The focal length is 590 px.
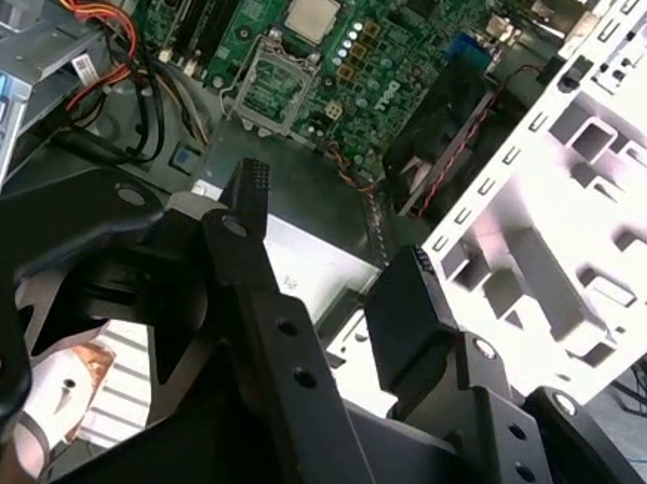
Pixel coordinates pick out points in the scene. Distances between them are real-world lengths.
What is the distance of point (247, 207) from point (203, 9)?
36.2 cm

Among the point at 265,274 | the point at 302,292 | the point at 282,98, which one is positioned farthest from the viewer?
the point at 282,98

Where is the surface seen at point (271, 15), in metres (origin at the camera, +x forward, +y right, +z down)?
(0.445, -0.039, -0.170)

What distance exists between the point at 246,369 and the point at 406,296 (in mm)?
69

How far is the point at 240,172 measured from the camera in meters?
0.140

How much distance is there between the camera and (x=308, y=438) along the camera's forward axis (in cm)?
6.9

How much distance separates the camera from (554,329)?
45.7 cm

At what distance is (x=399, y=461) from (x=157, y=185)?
0.474 m

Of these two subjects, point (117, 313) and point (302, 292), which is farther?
point (302, 292)

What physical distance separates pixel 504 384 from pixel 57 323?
3.30 inches

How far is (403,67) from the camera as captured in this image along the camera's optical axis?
468 millimetres

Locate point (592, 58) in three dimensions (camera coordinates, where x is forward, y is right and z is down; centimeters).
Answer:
(31.3, 13.8, -9.4)

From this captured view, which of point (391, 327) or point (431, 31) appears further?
point (431, 31)

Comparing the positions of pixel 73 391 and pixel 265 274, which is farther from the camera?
pixel 73 391

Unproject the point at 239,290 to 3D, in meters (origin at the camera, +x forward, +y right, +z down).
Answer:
(0.091, -0.013, 0.008)

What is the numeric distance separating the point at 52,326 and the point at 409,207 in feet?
0.952

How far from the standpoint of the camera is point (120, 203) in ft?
0.329

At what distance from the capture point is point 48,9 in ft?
1.320

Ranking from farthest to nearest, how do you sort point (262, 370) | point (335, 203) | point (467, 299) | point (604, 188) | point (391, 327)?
point (467, 299) > point (604, 188) > point (335, 203) > point (391, 327) > point (262, 370)

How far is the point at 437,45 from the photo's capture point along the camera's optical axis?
1.507 ft

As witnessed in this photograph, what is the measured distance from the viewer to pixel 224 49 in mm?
456

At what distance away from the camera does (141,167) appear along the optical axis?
51.2 cm

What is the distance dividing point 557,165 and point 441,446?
0.479 m
